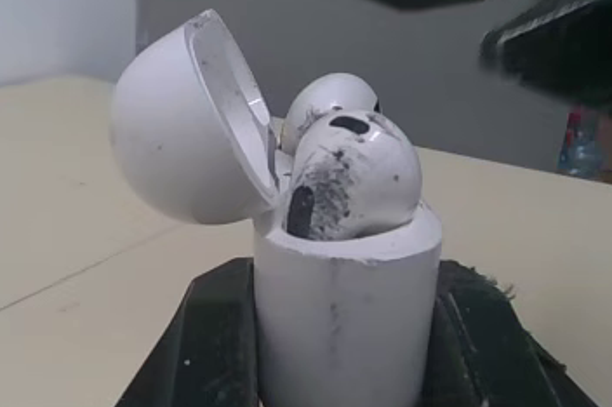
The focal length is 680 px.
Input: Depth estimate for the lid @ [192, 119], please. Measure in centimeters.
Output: Around 7.1 cm
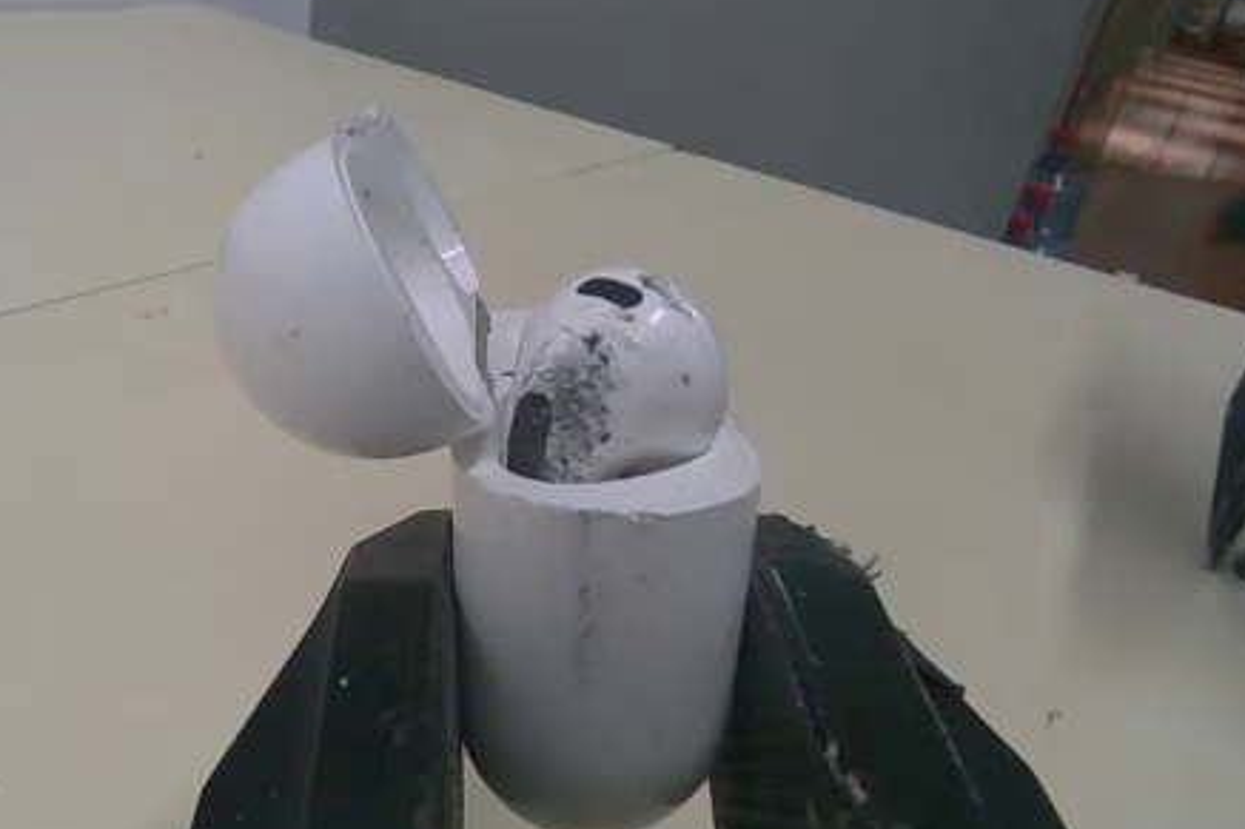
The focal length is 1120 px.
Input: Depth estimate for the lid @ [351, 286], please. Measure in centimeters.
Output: Around 6.7 cm
